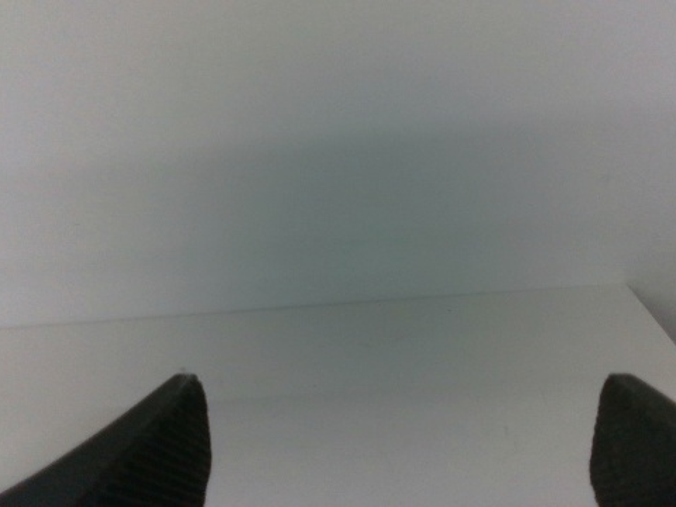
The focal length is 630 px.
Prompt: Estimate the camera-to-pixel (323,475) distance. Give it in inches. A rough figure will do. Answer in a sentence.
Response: The depth is 16 inches.

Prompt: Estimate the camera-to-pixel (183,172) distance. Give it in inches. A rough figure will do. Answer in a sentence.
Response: The depth is 25 inches.

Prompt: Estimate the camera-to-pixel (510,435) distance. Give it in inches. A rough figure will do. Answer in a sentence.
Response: The depth is 17 inches.

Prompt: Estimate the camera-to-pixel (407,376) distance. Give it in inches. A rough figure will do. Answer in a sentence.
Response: The depth is 21 inches.

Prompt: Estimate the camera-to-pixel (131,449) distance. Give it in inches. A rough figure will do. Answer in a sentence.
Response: The depth is 4 inches.

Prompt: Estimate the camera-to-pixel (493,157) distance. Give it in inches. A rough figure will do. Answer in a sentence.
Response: The depth is 24 inches.

